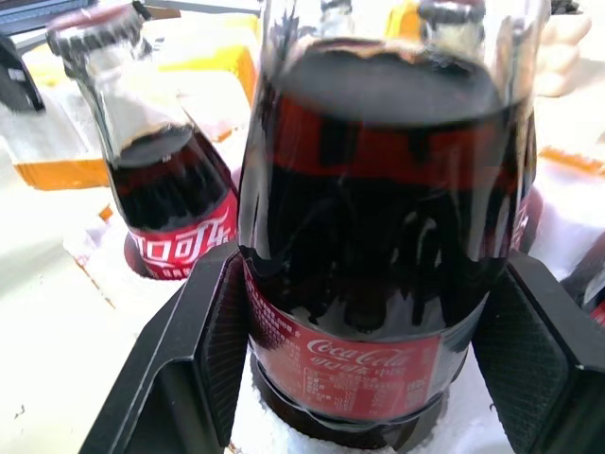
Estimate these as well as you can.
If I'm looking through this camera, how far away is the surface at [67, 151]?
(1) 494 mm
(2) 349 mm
2
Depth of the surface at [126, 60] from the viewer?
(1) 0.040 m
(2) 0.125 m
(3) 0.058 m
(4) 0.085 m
2
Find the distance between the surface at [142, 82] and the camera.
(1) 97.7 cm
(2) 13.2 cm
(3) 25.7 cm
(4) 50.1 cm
2
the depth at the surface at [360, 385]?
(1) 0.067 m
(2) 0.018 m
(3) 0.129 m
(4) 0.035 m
1
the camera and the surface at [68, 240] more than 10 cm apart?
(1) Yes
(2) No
1
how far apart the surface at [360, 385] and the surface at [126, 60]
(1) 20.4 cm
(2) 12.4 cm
2
